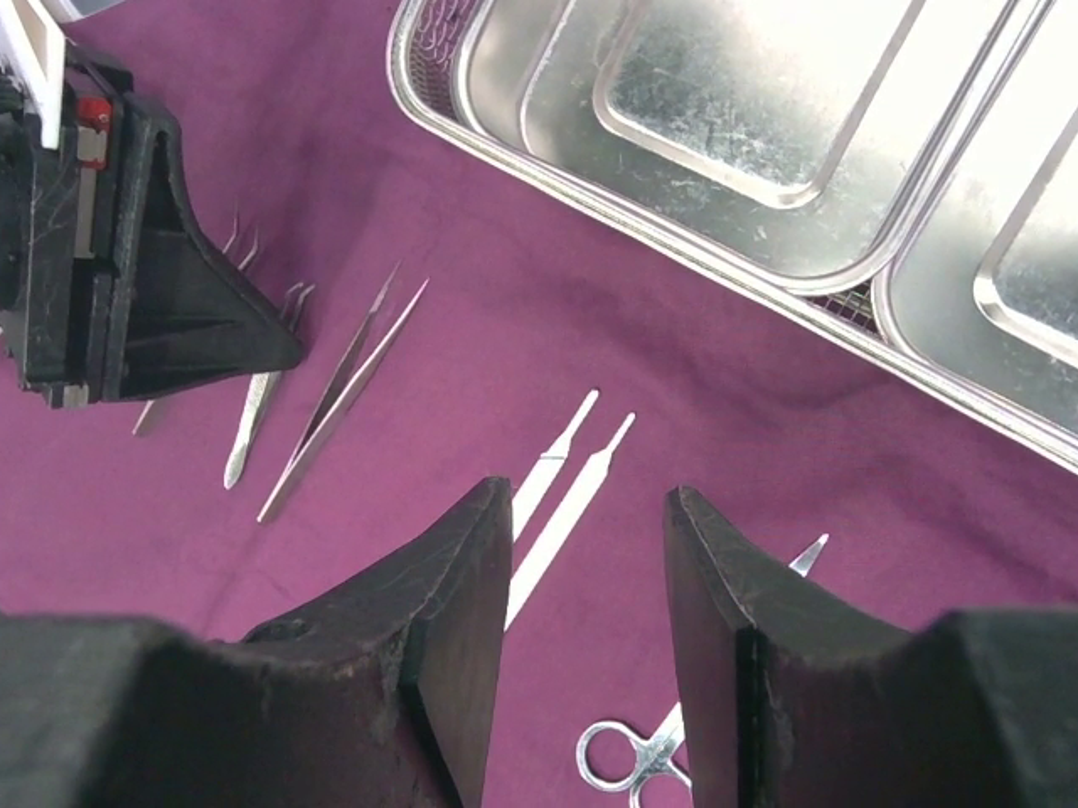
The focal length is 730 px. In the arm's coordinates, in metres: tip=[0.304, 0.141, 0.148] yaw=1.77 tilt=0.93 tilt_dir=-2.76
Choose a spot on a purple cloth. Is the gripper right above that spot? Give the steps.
Purple cloth: at (80, 514)
Where the gripper would land: (671, 472)
Error right in the picture ≈ -0.290 m
Error up in the picture ≈ -0.022 m
Picture right, in the arm's axes = (cos(yaw), sin(yaw)) = (cos(1.77), sin(1.77)) = (-0.198, 0.980)
Picture up, in the arm's axes = (-sin(yaw), cos(yaw)) = (-0.980, -0.198)
Move = error right × picture right + error up × picture up = -0.290 × (-0.198, 0.980) + (-0.022) × (-0.980, -0.198) = (0.079, -0.280) m
New position = tip + move = (0.304, 0.141) + (0.079, -0.280) = (0.383, -0.139) m
Distance to move = √(0.079² + (-0.280)²) = 0.291 m
Lined up (within 0.02 m)? 0.291 ≥ 0.02, so no
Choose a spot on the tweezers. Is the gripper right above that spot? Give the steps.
Tweezers: at (352, 374)
Where the gripper would land: (671, 472)
Error right in the picture ≈ -0.138 m
Error up in the picture ≈ 0.041 m
Picture right, in the arm's axes = (cos(yaw), sin(yaw)) = (cos(1.77), sin(1.77)) = (-0.198, 0.980)
Picture up, in the arm's axes = (-sin(yaw), cos(yaw)) = (-0.980, -0.198)
Move = error right × picture right + error up × picture up = -0.138 × (-0.198, 0.980) + 0.041 × (-0.980, -0.198) = (-0.013, -0.143) m
New position = tip + move = (0.304, 0.141) + (-0.013, -0.143) = (0.291, -0.002) m
Distance to move = √((-0.013)² + (-0.143)²) = 0.144 m
Lined up (within 0.02 m)? 0.144 ≥ 0.02, so no
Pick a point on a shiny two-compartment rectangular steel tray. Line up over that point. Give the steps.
Shiny two-compartment rectangular steel tray: at (942, 164)
Where the gripper would land: (671, 472)
Error right in the picture ≈ 0.095 m
Error up in the picture ≈ 0.106 m
Picture right, in the arm's axes = (cos(yaw), sin(yaw)) = (cos(1.77), sin(1.77)) = (-0.198, 0.980)
Picture up, in the arm's axes = (-sin(yaw), cos(yaw)) = (-0.980, -0.198)
Move = error right × picture right + error up × picture up = 0.095 × (-0.198, 0.980) + 0.106 × (-0.980, -0.198) = (-0.123, 0.072) m
New position = tip + move = (0.304, 0.141) + (-0.123, 0.072) = (0.181, 0.213) m
Distance to move = √((-0.123)² + 0.072²) = 0.143 m
Lined up already (within 0.02 m)? 0.143 ≥ 0.02, so no
